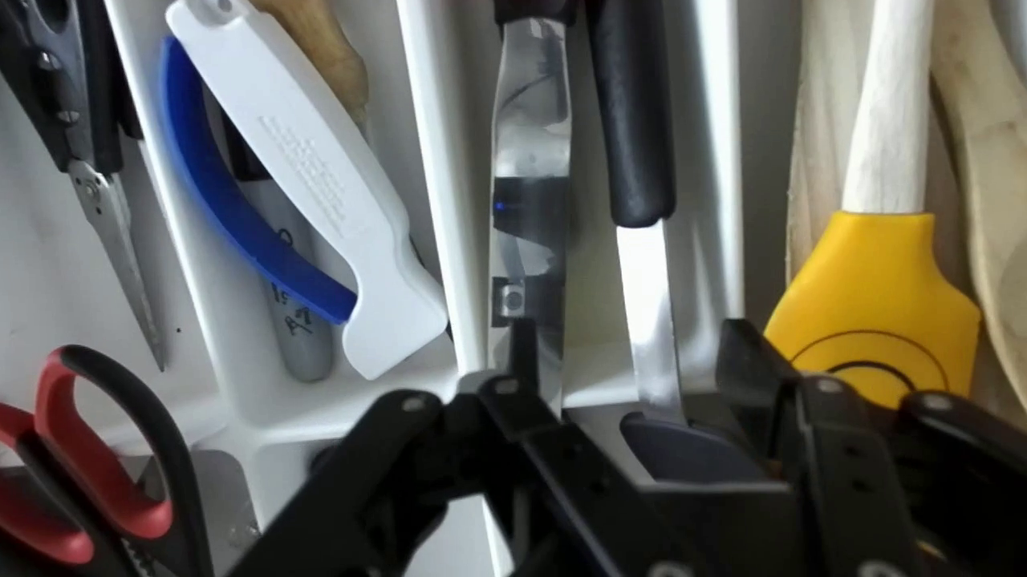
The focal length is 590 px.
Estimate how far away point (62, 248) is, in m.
0.252
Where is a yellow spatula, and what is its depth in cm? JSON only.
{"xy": [874, 313], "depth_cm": 16.7}
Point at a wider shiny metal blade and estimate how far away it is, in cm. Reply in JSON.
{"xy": [532, 121], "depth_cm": 20.5}
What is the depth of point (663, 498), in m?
0.093
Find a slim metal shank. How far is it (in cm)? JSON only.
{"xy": [647, 297], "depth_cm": 20.5}
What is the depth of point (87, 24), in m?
0.207
